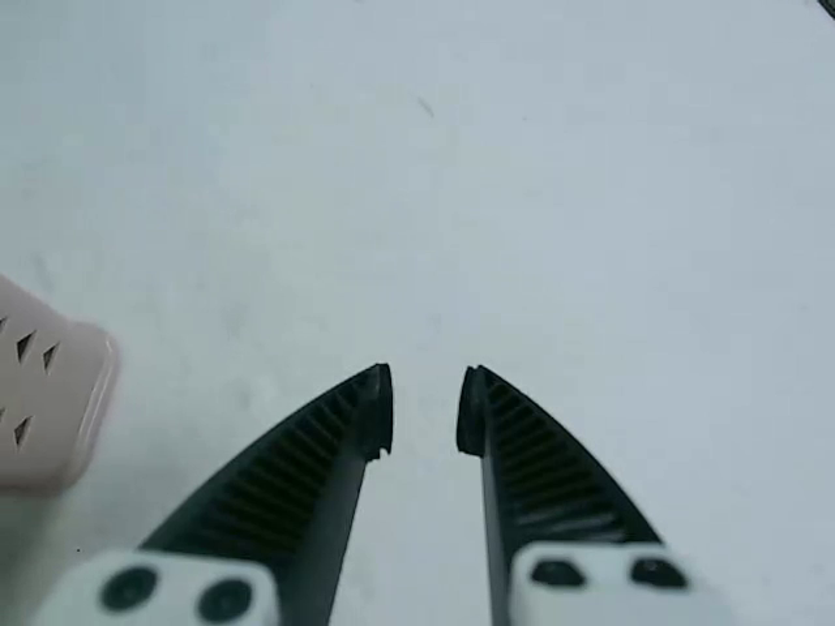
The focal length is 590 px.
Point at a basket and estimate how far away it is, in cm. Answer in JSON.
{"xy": [46, 406], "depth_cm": 21.7}
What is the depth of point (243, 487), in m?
0.095
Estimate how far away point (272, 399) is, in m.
0.263
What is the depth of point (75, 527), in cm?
23.8
